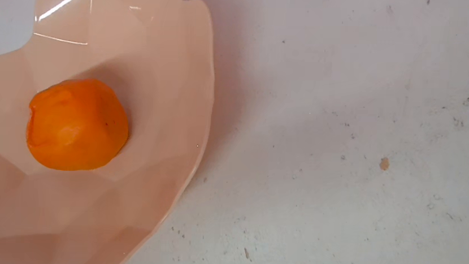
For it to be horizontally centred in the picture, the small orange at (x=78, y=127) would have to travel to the right.
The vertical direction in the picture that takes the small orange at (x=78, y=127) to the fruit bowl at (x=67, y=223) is down.
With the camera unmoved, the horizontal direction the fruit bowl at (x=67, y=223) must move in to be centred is right.
